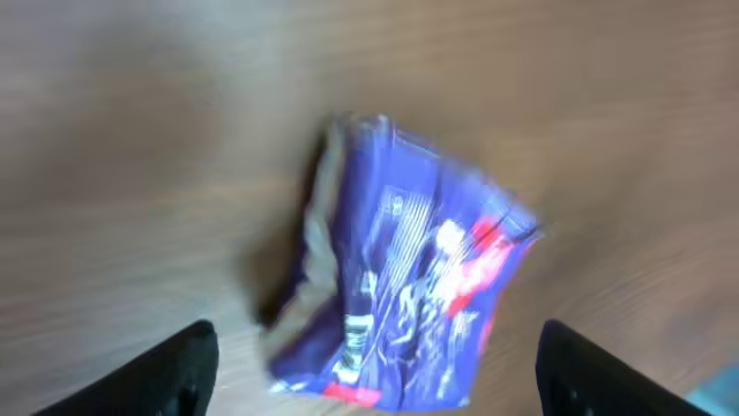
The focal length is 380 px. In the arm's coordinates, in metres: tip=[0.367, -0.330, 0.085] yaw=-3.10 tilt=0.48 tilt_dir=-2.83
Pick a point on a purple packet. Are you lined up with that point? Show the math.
Purple packet: pixel (419, 236)
Spot straight below the gripper: (279, 223)
Error right in the picture ≈ 0.036 m
Error up in the picture ≈ 0.010 m (measured parallel to the ground, though from here the point appears below the landing spot)
Picture right, in the arm's axes = (cos(yaw), sin(yaw)) = (cos(-3.10), sin(-3.10)) = (-0.999, -0.042)
Picture up, in the arm's axes = (-sin(yaw), cos(yaw)) = (0.042, -0.999)
Move = error right × picture right + error up × picture up = 0.036 × (-0.999, -0.042) + 0.010 × (0.042, -0.999) = (-0.036, -0.012) m
Goal = tip + move = (0.367, -0.330) + (-0.036, -0.012) = (0.331, -0.342) m
Distance to move = √((-0.036)² + (-0.012)²) = 0.038 m
Lined up (within 0.02 m)? 0.038 ≥ 0.02, so no
